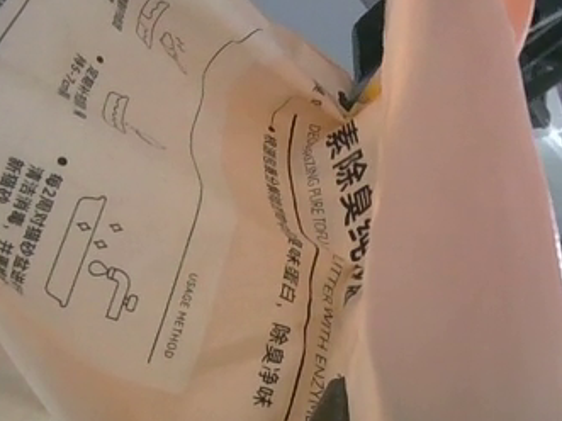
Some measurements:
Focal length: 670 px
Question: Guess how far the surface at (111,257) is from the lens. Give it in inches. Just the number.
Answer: 6.2

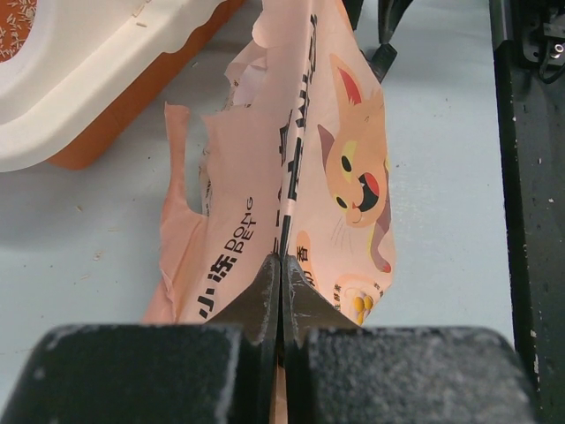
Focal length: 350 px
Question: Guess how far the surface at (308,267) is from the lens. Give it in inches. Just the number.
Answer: 6.5

